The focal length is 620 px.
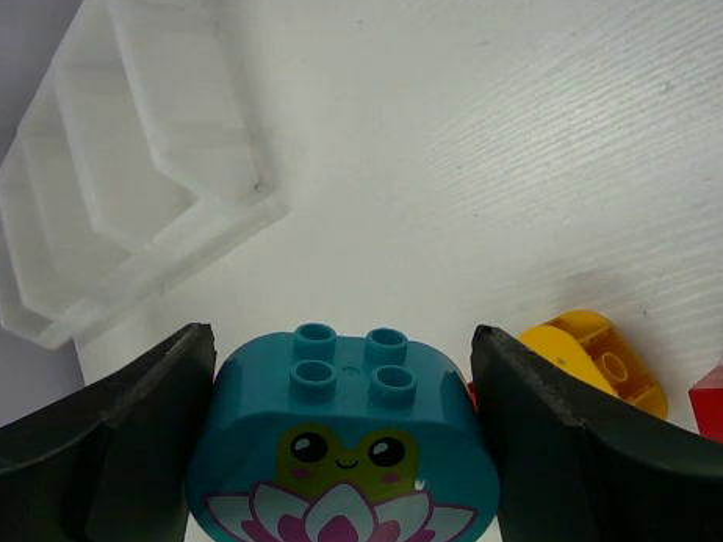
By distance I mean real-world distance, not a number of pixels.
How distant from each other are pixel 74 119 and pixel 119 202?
0.239 ft

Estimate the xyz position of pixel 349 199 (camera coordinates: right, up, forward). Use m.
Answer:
(-0.007, 0.043, 0.368)

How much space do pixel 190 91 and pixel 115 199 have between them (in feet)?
0.373

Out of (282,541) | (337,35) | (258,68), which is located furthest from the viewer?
(258,68)

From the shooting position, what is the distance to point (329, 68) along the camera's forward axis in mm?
361

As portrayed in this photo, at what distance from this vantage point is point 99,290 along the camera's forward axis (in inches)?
21.70

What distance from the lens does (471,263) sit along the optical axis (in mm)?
313

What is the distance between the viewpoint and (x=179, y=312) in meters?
0.552

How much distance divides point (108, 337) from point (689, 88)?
24.91 inches

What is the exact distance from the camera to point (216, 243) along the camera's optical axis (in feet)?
1.517

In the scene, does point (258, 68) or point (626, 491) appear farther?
point (258, 68)

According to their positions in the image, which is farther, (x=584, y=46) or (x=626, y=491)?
(x=584, y=46)

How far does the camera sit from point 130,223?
1.518ft

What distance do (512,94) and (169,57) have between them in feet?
0.777

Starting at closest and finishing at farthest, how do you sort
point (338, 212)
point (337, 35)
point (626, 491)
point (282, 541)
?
point (626, 491), point (282, 541), point (337, 35), point (338, 212)

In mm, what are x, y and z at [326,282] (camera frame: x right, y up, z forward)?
(-23, -7, 397)

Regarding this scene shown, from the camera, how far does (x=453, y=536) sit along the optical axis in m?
0.125

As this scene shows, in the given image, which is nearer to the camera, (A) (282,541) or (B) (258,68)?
(A) (282,541)

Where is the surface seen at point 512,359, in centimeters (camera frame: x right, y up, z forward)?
(2.8, -1.7, 11.8)

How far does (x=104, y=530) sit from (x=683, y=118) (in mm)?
233

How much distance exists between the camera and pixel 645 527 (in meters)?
0.065

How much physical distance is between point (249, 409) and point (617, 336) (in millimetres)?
196

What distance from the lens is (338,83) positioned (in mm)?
358
